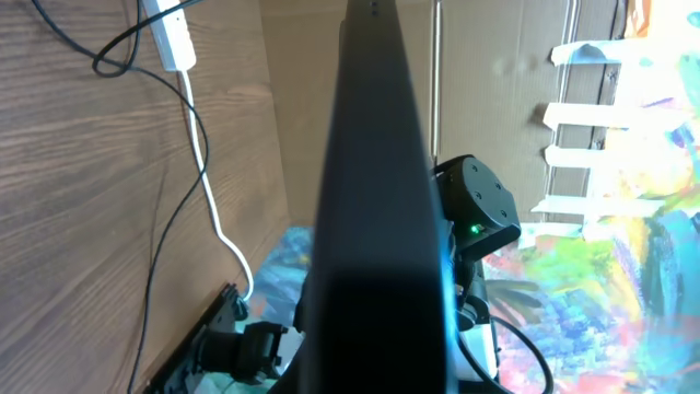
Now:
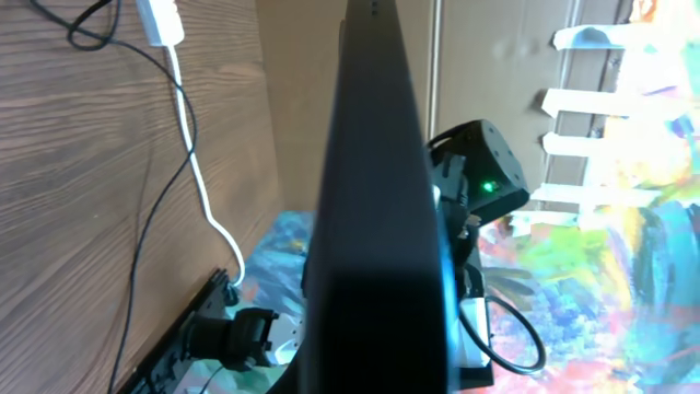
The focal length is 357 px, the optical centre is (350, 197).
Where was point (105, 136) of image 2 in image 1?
[123, 156]
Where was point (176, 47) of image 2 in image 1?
[189, 71]
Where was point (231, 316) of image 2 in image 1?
[241, 330]
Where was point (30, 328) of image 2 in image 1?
[53, 340]
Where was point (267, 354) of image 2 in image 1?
[277, 368]
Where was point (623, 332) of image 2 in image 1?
[635, 344]
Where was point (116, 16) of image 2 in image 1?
[135, 45]
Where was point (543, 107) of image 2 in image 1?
[544, 121]
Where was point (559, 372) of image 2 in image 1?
[571, 386]
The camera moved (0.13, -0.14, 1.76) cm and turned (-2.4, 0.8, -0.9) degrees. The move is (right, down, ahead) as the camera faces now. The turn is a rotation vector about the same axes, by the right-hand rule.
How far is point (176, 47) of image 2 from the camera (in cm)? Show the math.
Same point in image 1: (189, 71)
Lens distortion: small
Without the rotation = (189, 71) rotated by (2.4, -0.8, 0.9) degrees = (182, 50)
Parallax in x = 182 − 176 = 6 px, too small to triangulate
Depth by eye ≈ 56.9 cm
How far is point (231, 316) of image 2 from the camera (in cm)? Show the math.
Same point in image 1: (241, 330)
Lens distortion: small
Without the rotation = (241, 330) rotated by (2.4, -0.8, 0.9) degrees = (235, 312)
Parallax in x = 235 − 231 = 4 px, too small to triangulate
Depth by eye ≈ 70.2 cm
